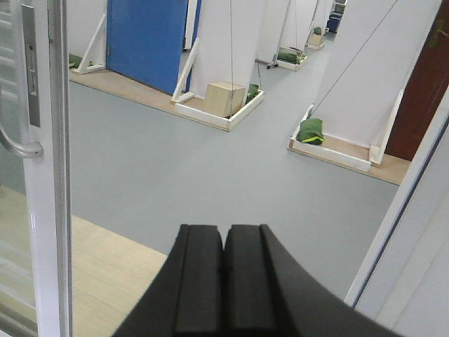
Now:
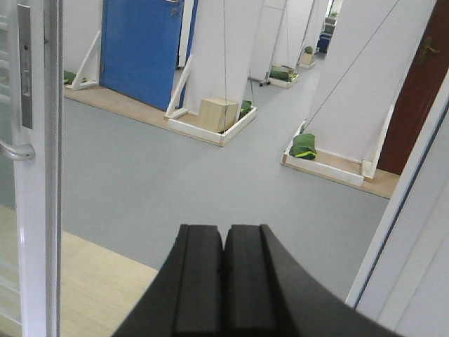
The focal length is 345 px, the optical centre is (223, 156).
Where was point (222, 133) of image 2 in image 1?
[228, 118]
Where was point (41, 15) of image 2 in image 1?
[45, 16]
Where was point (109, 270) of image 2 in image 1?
[118, 255]
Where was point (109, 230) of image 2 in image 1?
[117, 216]
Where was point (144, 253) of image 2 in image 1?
[151, 238]
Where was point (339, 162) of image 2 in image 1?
[347, 147]
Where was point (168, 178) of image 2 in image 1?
[174, 164]
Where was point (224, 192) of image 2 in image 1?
[230, 178]
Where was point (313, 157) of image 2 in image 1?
[320, 142]
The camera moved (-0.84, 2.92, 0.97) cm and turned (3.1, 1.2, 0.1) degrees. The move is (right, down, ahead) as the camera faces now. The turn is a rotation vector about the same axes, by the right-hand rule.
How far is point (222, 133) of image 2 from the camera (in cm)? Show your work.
Match in image 1: (228, 118)
Lens distortion: small
With the camera's turn undone = (228, 118) rotated by (-3.1, -1.2, -0.1) degrees = (221, 137)
Shift in y = 137 - 133 = 4 px, too small to triangulate
Depth by eye ≈ 292.4 cm
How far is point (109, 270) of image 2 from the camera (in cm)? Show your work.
Match in image 1: (118, 255)
Lens distortion: small
With the camera's turn undone = (118, 255) rotated by (-3.1, -1.2, -0.1) degrees = (108, 276)
Shift in y = 276 - 270 = 6 px, too small to triangulate
Depth by eye ≈ 140.3 cm
